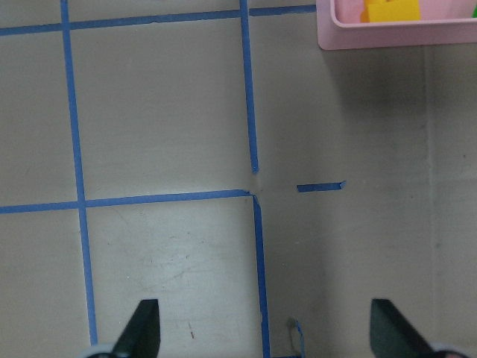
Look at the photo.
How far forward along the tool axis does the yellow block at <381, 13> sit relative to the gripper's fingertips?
0.306 m
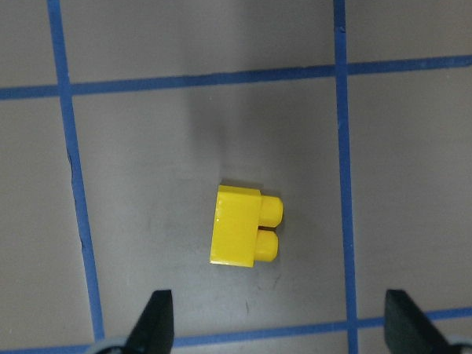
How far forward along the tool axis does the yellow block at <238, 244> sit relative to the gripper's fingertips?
0.137 m
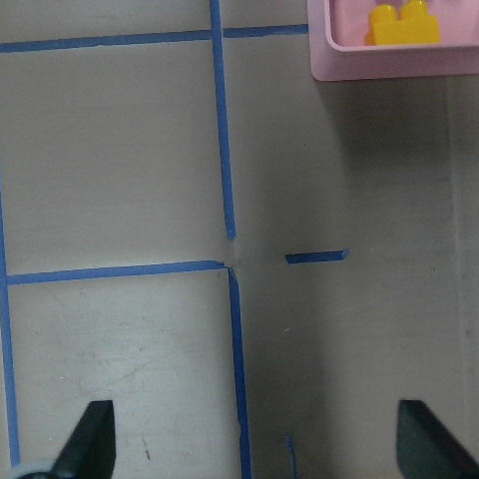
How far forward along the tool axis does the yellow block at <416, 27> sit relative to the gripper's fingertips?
0.331 m
